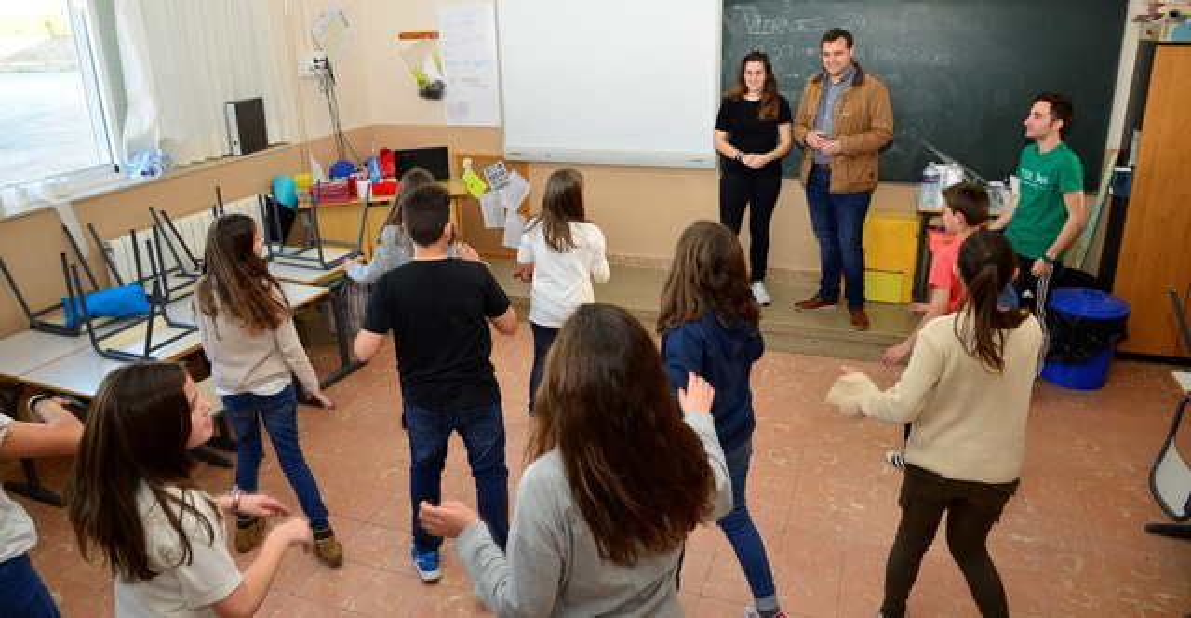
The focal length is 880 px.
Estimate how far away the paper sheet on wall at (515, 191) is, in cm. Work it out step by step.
Edges: (524, 178), (504, 207)
Actual size ≈ 22.6 cm
Size in pixels = √((524 − 504)² + (207 − 178)²) = 35 px
Distance = focal length × actual size / size in pixels = 880 × 22.6 / 35 = 568.2 cm
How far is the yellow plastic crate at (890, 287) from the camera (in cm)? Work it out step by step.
Edges: (864, 286), (911, 286)
Actual size ≈ 28.8 cm
Size in pixels = 911 − 864 = 47 px
Distance = focal length × actual size / size in pixels = 880 × 28.8 / 47 = 539.2 cm
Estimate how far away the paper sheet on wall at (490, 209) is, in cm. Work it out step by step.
Edges: (490, 190), (496, 229)
Actual size ≈ 26.7 cm
Size in pixels = √((496 − 490)² + (229 − 190)²) = 39 px
Distance = focal length × actual size / size in pixels = 880 × 26.7 / 39 = 602.5 cm
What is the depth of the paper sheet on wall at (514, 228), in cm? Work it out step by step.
Edges: (517, 212), (510, 248)
Actual size ≈ 22.8 cm
Size in pixels = √((517 − 510)² + (248 − 212)²) = 37 px
Distance = focal length × actual size / size in pixels = 880 × 22.8 / 37 = 542.3 cm
